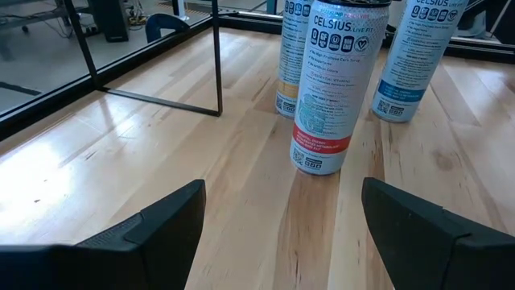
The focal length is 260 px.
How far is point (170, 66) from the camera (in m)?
0.467
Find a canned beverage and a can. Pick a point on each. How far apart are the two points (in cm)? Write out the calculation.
Canned beverage: at (290, 16), depth ≈ 28.0 cm
Can: at (348, 21), depth ≈ 17.3 cm
Difference across the image ≈ 6.2 cm
Depth difference = 28.0 − 17.3 = 10.7 cm
Straight-line distance = √(difference across the image² + depth difference²) = √(6.2² + 10.7²) = 12.4 cm
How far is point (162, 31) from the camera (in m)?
0.578
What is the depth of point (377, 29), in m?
0.178
